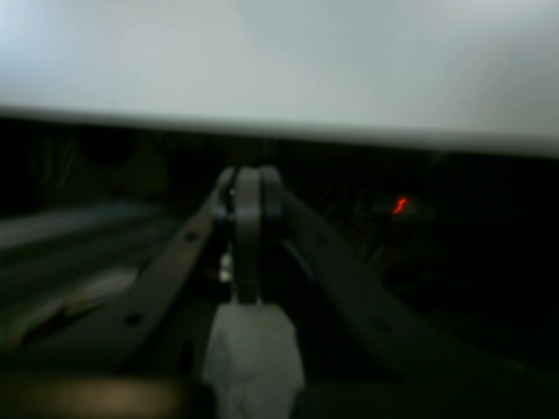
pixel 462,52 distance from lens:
174 mm
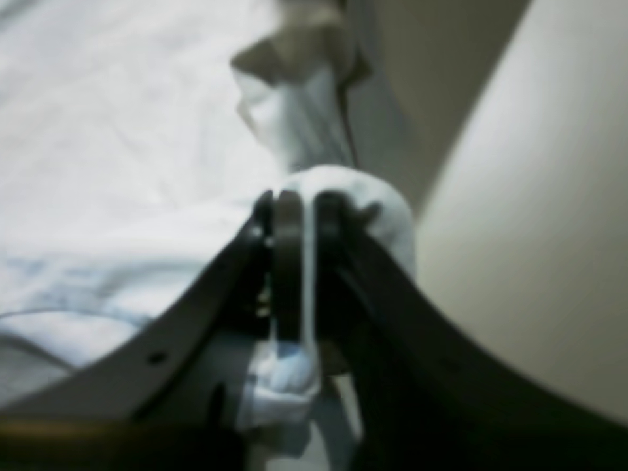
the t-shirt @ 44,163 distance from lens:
234 mm
